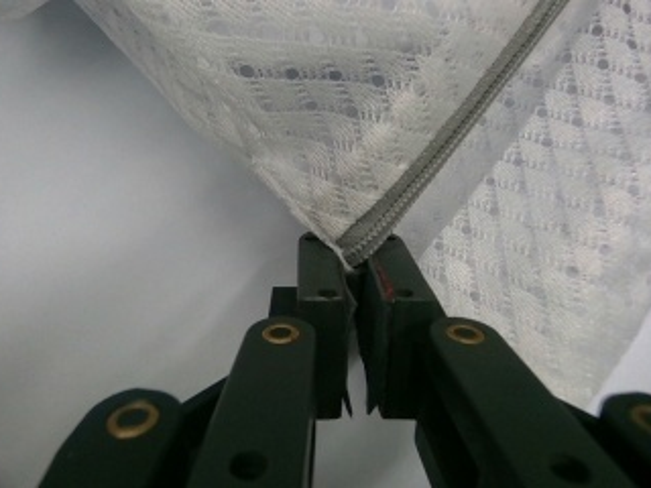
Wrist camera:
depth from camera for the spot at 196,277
113 millimeters
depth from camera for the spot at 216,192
119 millimeters
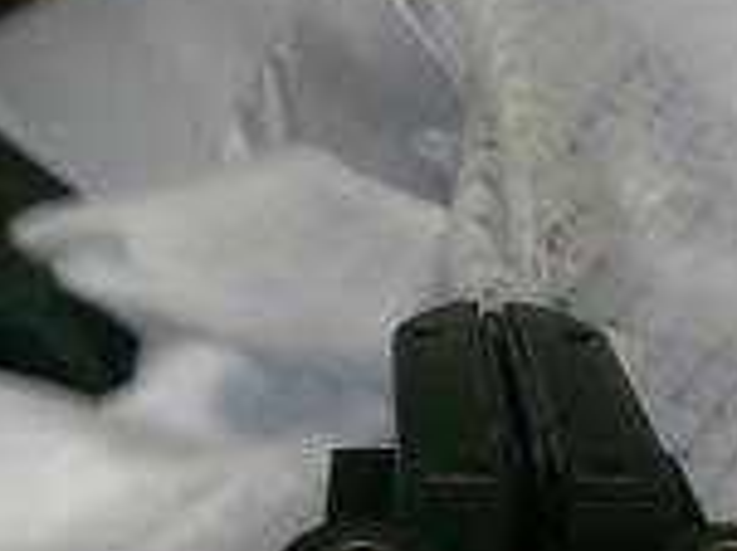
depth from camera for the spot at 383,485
91 millimeters
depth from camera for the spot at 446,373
95 millimeters
